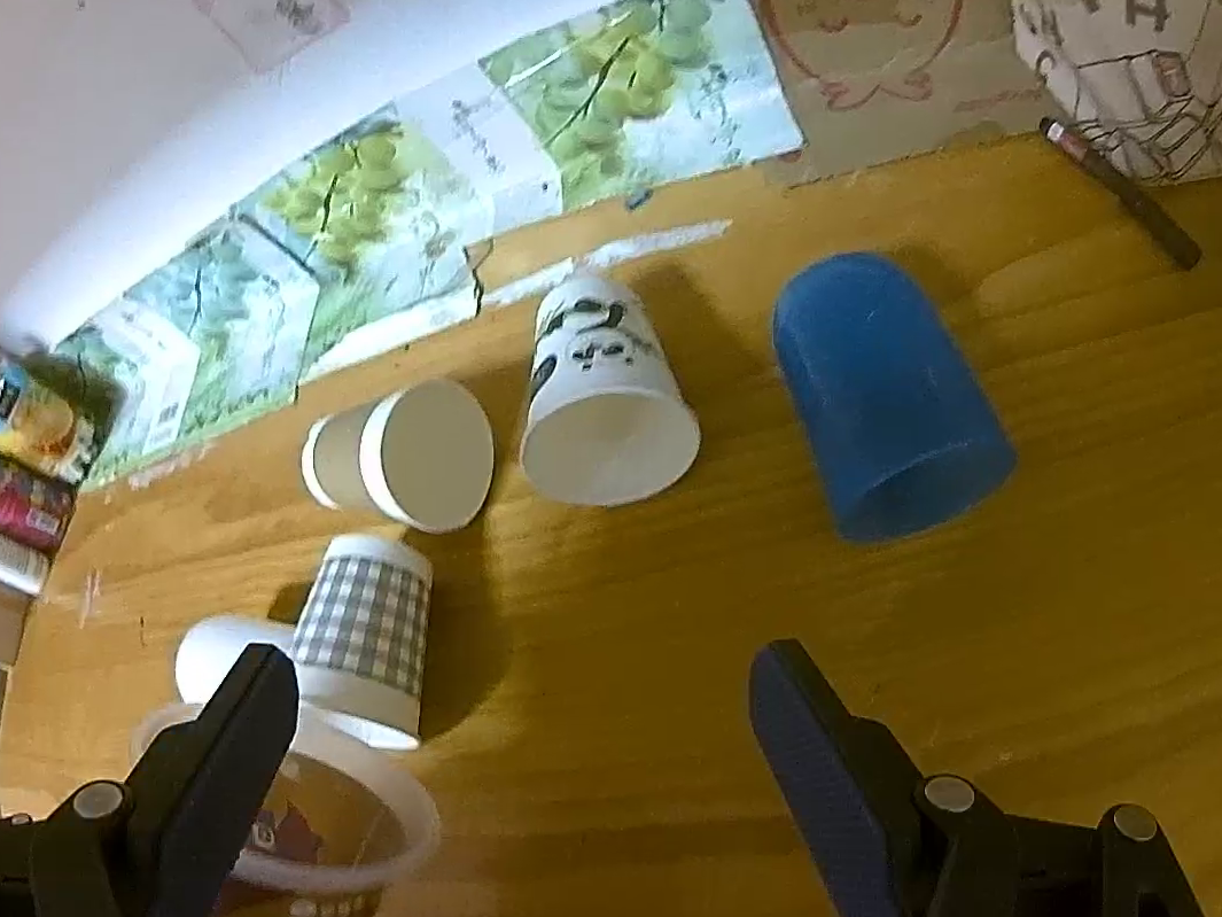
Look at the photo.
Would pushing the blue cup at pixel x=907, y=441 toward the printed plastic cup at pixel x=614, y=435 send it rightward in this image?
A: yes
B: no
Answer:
B
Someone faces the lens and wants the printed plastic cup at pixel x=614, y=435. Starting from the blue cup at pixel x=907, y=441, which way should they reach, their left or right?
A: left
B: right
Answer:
B
